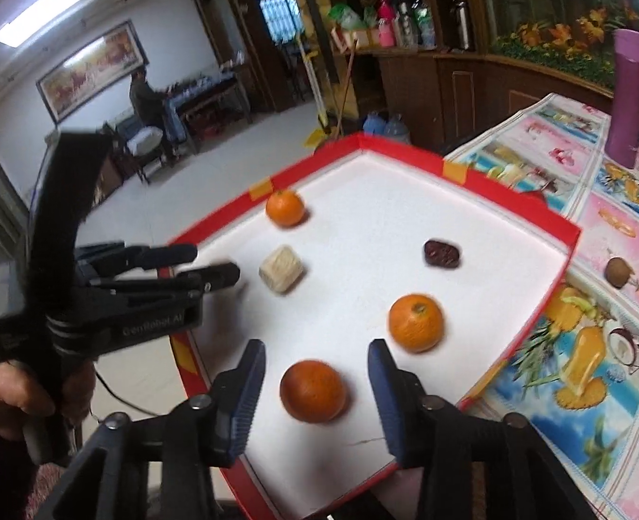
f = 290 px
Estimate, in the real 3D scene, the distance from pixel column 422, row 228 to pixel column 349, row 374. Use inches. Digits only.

5.0

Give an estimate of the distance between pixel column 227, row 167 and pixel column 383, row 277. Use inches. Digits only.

101.0

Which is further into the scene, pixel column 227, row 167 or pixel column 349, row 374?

pixel column 227, row 167

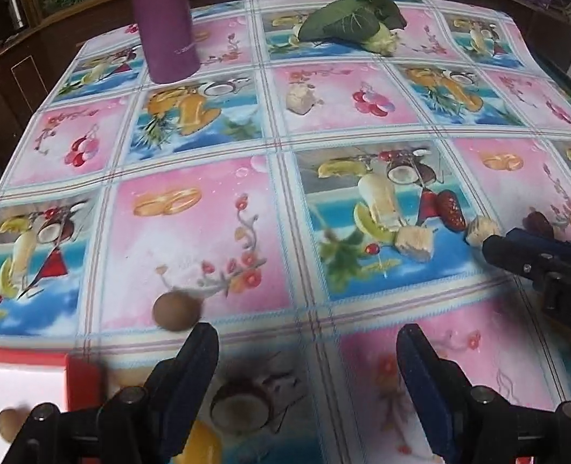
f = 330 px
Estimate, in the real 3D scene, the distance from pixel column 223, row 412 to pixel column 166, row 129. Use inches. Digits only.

9.5

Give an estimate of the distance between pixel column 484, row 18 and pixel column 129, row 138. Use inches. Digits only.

22.5

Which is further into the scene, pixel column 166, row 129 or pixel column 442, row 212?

pixel column 166, row 129

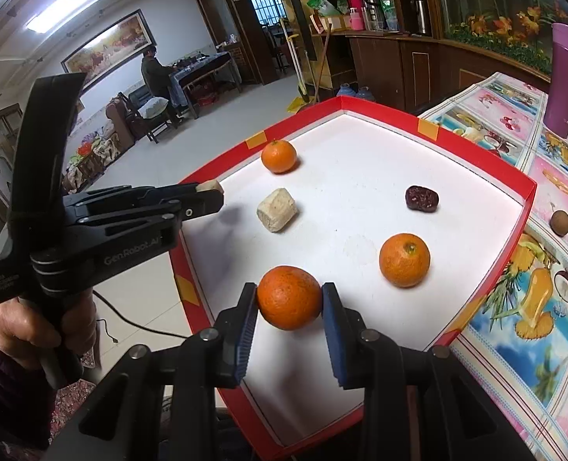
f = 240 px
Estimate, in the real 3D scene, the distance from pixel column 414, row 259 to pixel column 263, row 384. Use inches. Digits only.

4.3

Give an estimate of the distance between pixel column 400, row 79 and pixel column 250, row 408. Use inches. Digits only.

62.2

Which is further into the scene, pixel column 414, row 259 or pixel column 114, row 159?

pixel column 114, row 159

